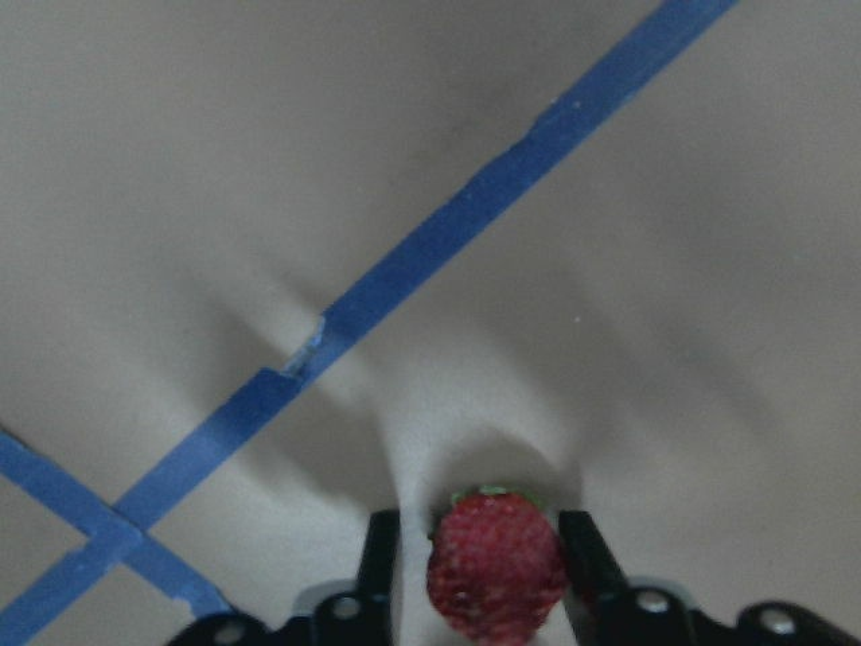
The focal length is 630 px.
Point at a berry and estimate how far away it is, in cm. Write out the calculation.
Pixel: (498, 579)
Endpoints: (438, 527), (552, 606)
Apparent span = sqrt((552 - 438)**2 + (606 - 527)**2) = 139 px
Physical span ~ 3.0 cm
Distance = focal length * physical span / apparent span = 630 * 3.0 / 139 = 13.6 cm
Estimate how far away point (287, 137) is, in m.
0.120
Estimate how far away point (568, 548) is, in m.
0.143
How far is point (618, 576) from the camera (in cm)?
12.4
